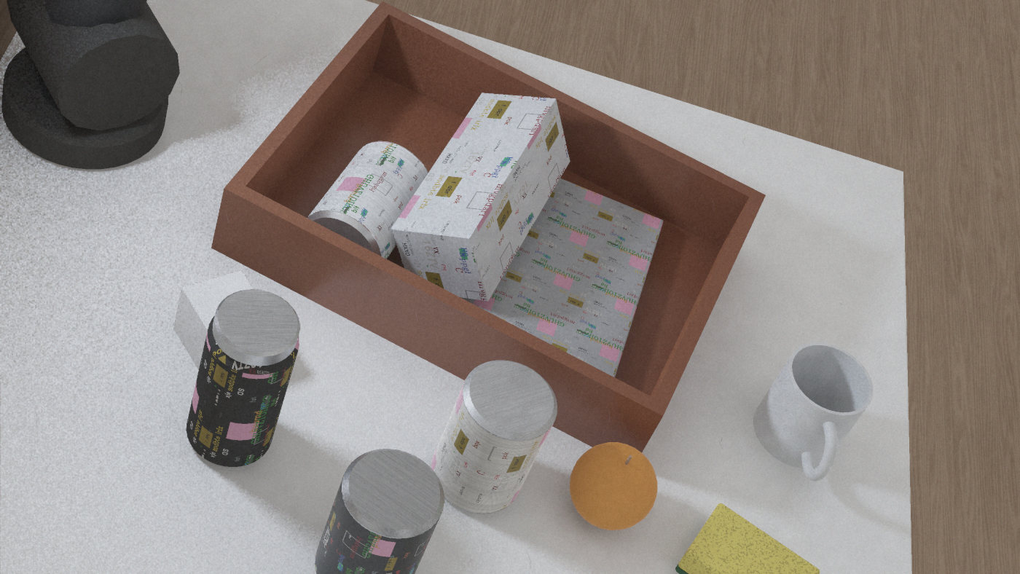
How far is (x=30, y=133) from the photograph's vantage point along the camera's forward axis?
1.407 meters

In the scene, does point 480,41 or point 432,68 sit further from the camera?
point 480,41

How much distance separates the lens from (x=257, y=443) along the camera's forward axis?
125.9 centimetres

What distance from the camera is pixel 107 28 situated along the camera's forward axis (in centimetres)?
134.0

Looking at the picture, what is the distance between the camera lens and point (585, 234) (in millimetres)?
1515

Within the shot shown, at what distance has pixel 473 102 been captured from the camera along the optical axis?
62.32 inches

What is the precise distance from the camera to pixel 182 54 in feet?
5.096

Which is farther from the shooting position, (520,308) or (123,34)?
(520,308)

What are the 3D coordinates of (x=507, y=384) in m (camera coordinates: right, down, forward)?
(-0.002, 0.073, 1.262)

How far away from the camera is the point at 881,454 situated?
1.471 meters

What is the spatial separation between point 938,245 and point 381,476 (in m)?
1.694

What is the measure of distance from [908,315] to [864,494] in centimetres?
116.0

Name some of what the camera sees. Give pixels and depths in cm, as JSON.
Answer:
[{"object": "book", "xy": [578, 274], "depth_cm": 148.1}, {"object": "box", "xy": [483, 194], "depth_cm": 140.3}]

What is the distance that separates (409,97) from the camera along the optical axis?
62.86 inches

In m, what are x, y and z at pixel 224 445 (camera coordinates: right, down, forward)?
(-0.213, 0.119, 1.250)

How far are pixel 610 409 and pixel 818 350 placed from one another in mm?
204

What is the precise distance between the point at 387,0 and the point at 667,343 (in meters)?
1.352

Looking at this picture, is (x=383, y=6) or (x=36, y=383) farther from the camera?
(x=383, y=6)
